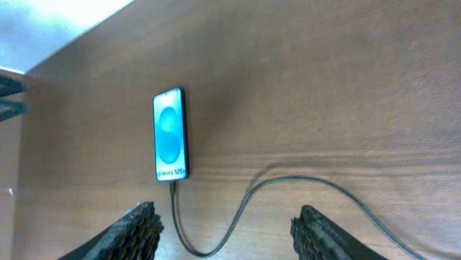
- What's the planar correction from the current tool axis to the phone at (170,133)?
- Shift 10.4 centimeters left and 10.7 centimeters down.
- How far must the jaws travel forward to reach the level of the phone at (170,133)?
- The phone at (170,133): 29.8 centimeters.
